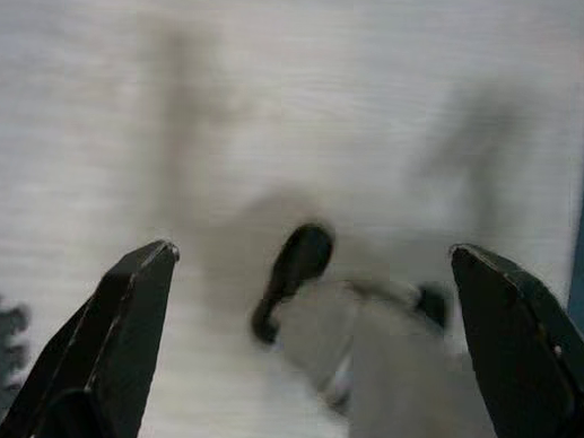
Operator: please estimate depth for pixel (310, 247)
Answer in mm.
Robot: 594 mm
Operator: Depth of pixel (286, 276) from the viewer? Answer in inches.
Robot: 23.4 in
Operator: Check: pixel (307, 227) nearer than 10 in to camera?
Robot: no
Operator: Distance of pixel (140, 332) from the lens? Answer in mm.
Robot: 86 mm
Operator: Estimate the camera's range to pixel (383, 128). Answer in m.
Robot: 0.644 m
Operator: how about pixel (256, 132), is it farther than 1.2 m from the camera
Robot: no
